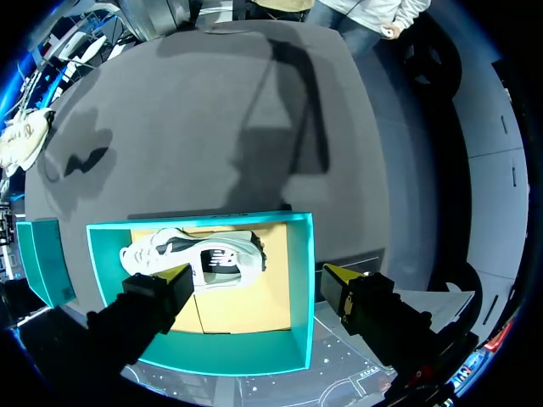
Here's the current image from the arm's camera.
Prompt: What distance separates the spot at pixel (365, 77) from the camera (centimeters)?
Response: 38.8

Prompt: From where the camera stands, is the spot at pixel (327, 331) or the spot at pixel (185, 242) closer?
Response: spot at pixel (185, 242)

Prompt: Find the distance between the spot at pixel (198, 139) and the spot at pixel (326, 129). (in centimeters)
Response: 28.3

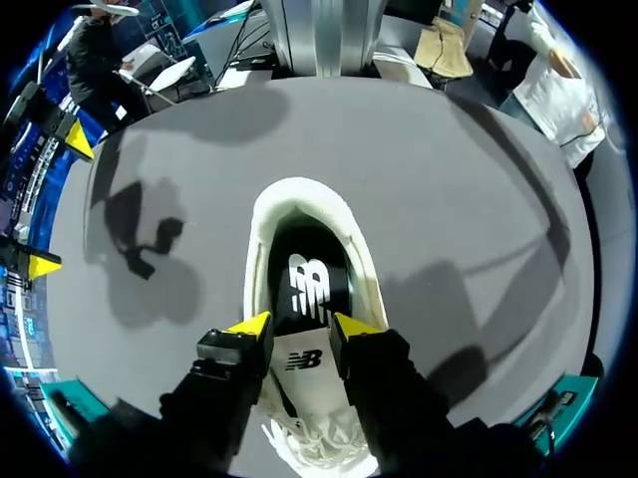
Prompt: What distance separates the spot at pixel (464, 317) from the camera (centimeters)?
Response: 17.6

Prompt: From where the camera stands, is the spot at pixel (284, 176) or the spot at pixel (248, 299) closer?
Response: spot at pixel (248, 299)

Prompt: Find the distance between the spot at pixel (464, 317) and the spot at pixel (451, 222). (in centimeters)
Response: 10.9

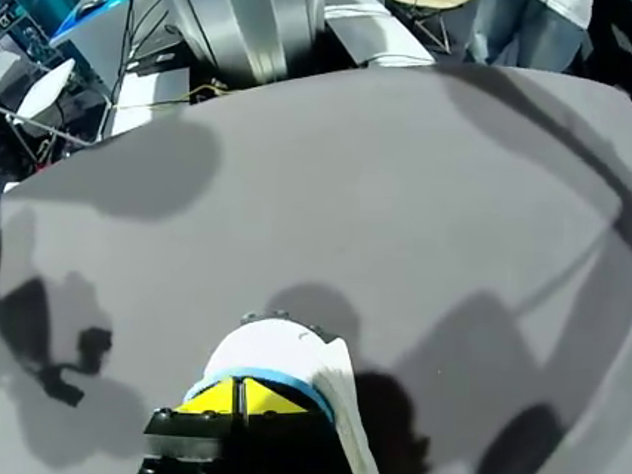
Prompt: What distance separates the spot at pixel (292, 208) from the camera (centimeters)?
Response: 27.1

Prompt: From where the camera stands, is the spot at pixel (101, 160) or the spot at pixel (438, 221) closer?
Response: spot at pixel (438, 221)

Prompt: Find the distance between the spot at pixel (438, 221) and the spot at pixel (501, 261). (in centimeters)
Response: 6.9

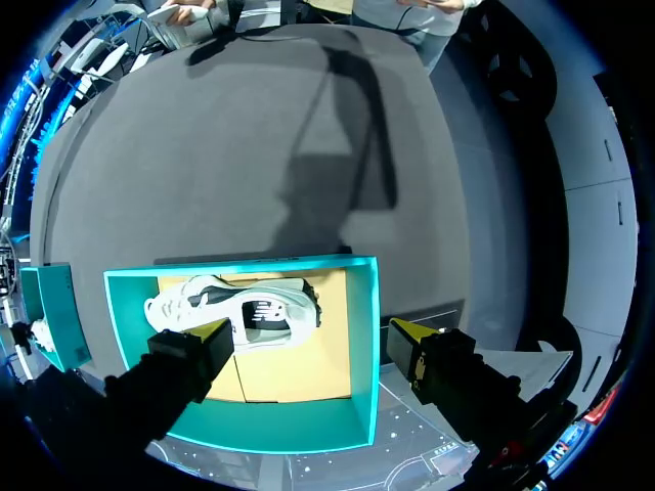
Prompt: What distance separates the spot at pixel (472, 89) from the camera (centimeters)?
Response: 40.0

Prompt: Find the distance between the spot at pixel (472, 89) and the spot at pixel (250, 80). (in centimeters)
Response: 62.1

